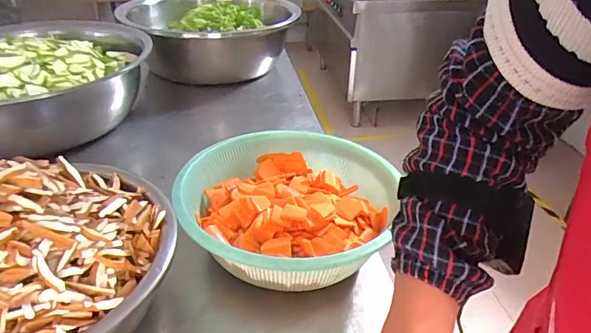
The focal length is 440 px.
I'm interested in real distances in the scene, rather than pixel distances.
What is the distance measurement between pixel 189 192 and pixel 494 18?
56.3 centimetres

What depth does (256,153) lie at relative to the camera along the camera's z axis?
816mm

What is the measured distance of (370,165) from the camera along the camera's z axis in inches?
30.77

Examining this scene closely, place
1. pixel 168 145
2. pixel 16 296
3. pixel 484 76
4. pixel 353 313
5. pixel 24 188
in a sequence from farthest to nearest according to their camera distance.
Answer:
pixel 168 145 → pixel 353 313 → pixel 24 188 → pixel 16 296 → pixel 484 76

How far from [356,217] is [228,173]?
248 mm

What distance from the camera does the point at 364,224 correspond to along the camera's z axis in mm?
690

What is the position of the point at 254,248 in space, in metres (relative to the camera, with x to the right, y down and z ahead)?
(-0.057, 0.115, 0.627)

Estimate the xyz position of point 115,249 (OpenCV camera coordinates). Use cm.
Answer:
(-21.1, 9.7, 51.9)

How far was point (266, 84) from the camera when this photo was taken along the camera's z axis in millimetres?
1348

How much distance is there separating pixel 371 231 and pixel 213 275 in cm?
24.7

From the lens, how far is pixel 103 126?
1024 millimetres

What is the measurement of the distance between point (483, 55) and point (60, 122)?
2.919ft

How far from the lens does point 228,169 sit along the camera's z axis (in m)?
0.794

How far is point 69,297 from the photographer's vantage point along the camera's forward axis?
1.473ft

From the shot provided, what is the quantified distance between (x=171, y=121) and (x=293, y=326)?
664 millimetres

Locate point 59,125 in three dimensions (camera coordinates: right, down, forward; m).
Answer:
(-0.510, -0.089, 0.944)

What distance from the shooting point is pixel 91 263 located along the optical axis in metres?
0.492

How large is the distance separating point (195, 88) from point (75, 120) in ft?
1.246

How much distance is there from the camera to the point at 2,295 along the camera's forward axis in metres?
0.428

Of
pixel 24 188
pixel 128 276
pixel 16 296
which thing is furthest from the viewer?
pixel 128 276

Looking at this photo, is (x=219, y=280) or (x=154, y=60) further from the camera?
(x=154, y=60)

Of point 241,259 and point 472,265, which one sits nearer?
point 472,265

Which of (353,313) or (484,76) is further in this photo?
(353,313)
